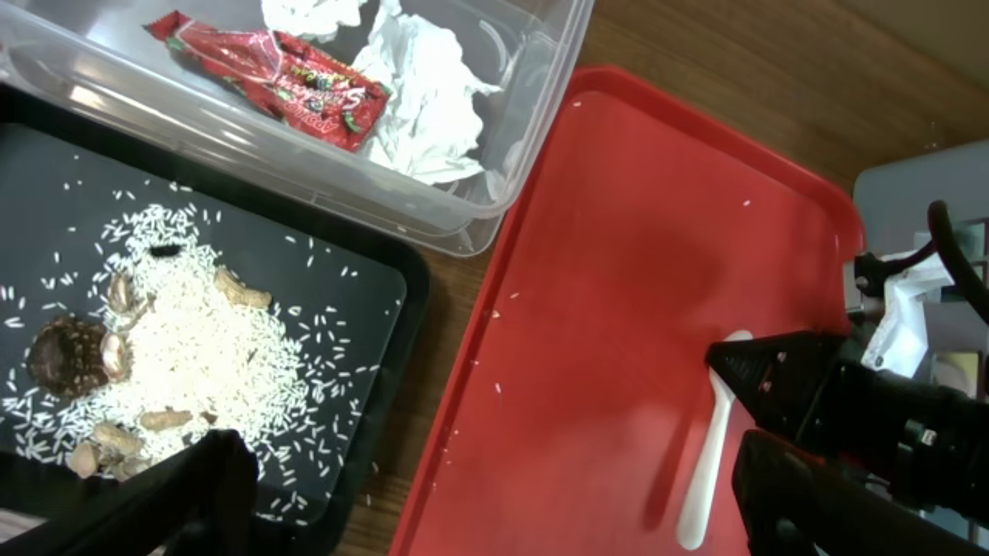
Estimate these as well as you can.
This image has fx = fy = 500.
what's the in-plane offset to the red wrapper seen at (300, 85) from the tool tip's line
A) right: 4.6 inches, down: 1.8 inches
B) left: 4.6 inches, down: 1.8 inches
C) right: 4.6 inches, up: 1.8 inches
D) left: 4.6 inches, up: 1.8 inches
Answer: D
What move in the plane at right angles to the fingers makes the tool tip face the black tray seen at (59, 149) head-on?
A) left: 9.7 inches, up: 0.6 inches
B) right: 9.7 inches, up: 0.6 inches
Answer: A
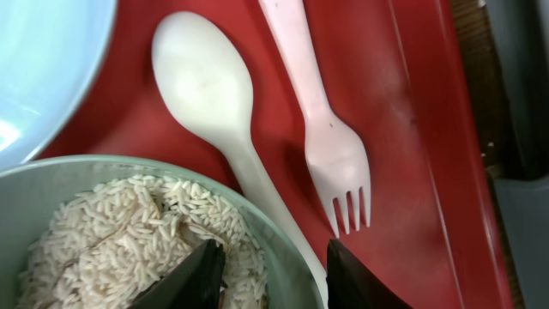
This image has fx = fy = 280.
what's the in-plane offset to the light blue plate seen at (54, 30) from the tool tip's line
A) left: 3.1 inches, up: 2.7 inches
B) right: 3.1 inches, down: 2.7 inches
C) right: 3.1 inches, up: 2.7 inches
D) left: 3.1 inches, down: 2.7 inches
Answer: A
